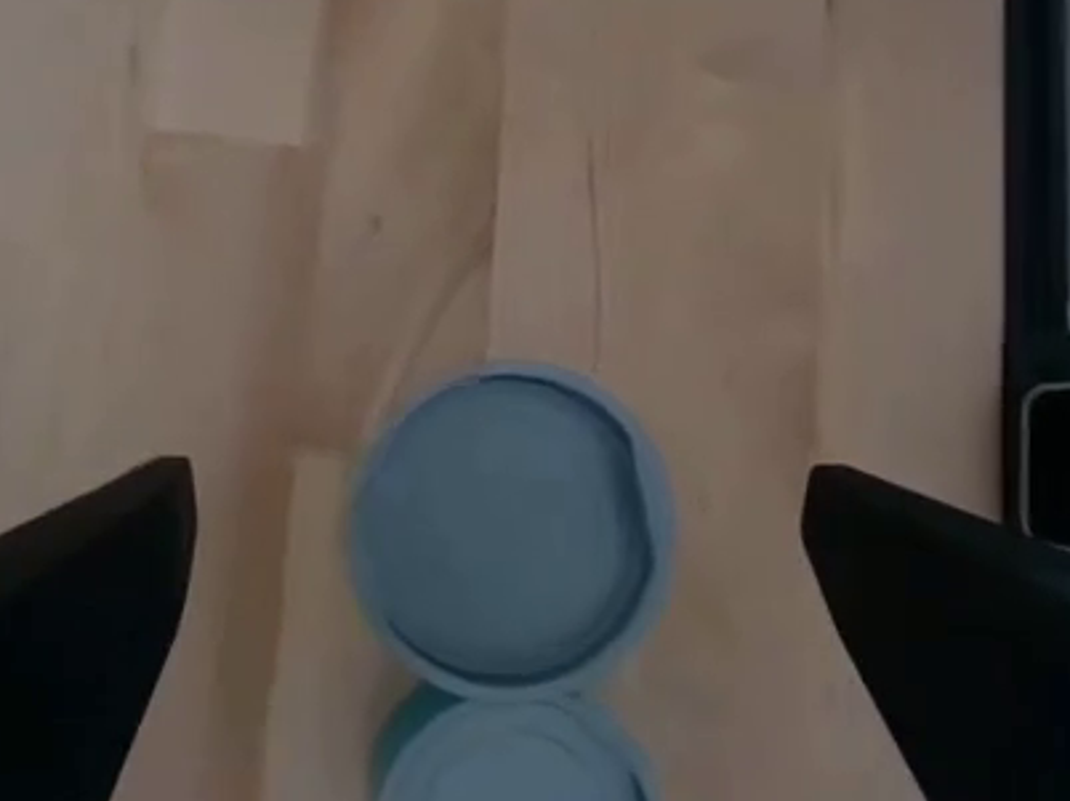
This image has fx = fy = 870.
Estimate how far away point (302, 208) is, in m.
0.227
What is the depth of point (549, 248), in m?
0.235
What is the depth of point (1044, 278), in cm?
25.4
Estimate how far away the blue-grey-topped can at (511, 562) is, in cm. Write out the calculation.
Actual span ≈ 6.5 cm
Edge pixels: (511, 365), (511, 698)
Span in the image = 698 - 365 = 333 px
Distance from the camera = focal length · actual span / span in the image = 870 · 6.5 / 333 = 17.0 cm
